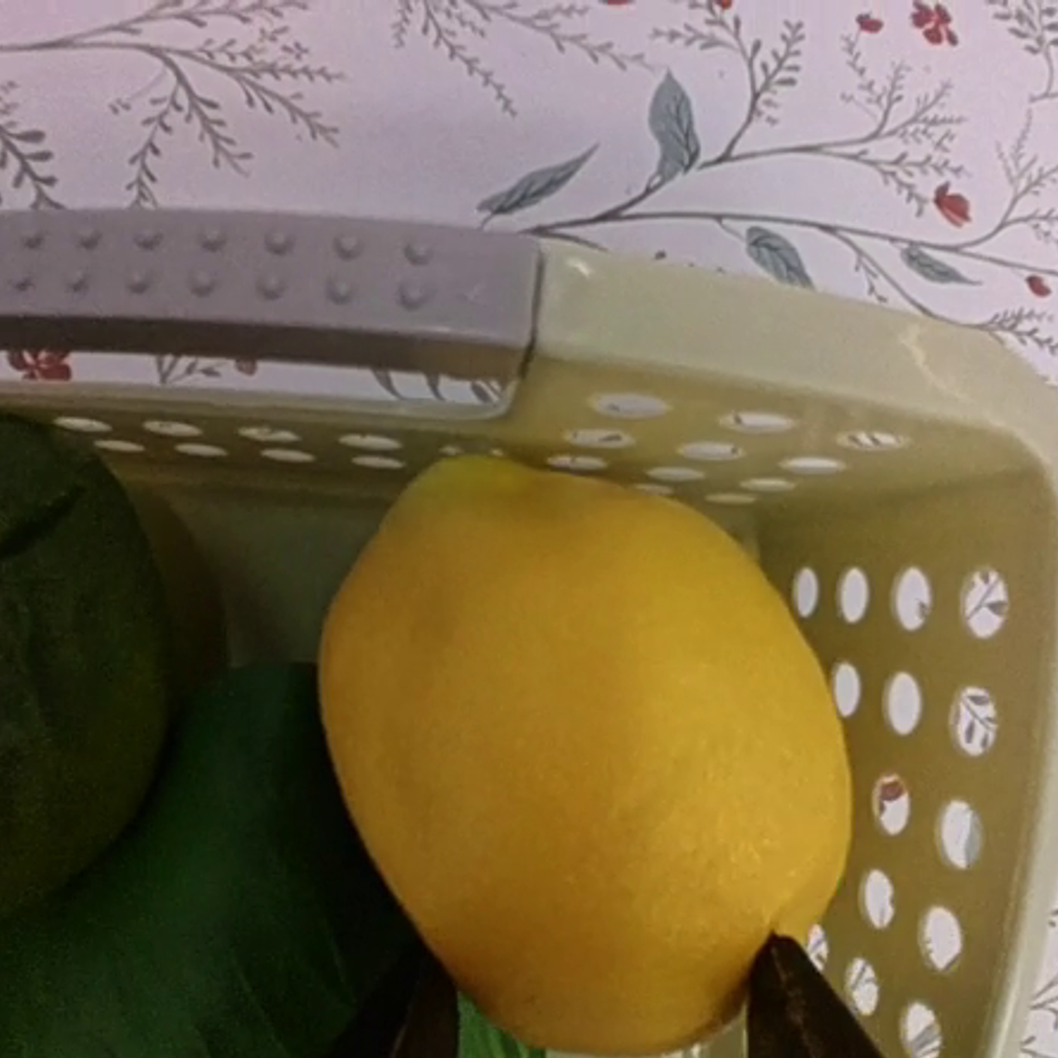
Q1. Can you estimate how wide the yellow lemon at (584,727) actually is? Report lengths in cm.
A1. Close to 6 cm.

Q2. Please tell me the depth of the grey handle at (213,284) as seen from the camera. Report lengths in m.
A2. Estimated at 0.06 m.

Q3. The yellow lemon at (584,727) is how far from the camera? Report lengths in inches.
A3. Its depth is about 3 in.

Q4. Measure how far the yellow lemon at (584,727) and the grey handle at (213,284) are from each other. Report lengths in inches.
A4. Estimated: 2 in.

